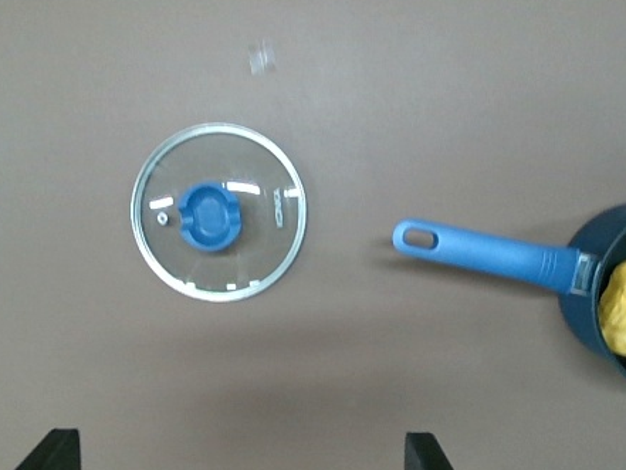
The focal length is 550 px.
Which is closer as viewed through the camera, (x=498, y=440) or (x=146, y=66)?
(x=146, y=66)

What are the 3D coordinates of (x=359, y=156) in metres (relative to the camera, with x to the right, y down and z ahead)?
(0.045, -0.076, 0.537)

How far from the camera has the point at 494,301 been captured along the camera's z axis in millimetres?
550

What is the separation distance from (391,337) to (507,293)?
121 mm

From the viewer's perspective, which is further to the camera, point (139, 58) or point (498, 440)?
point (498, 440)

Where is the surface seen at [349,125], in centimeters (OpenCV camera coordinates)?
(3.5, -10.5, 53.4)

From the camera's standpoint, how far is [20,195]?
21.14 inches

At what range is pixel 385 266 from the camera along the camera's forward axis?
547mm

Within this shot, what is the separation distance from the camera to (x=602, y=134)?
1.759ft

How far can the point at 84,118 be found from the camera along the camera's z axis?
0.531m

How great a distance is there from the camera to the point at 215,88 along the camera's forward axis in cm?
53.0

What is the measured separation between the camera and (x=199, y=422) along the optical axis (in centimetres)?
55.7

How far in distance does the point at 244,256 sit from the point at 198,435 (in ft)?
0.628

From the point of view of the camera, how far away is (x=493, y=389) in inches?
21.91

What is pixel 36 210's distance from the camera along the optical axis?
539 mm

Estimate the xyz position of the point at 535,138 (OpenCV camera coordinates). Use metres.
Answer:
(0.212, -0.092, 0.536)

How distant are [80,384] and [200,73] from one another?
1.113 ft

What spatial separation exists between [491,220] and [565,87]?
0.143m

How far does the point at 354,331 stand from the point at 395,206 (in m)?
0.130
